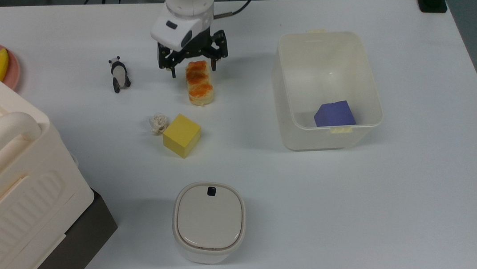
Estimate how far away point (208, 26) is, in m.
0.759
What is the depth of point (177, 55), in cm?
85.0
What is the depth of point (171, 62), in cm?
85.4
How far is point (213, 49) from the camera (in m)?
0.867
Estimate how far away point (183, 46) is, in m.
0.782
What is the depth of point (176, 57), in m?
0.846
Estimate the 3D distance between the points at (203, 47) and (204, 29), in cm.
7.4
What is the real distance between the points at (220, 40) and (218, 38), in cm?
0.8
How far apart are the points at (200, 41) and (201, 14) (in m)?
0.079
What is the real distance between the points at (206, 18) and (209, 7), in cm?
2.2
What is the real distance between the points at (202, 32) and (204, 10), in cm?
6.1
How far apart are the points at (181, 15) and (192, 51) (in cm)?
13.8
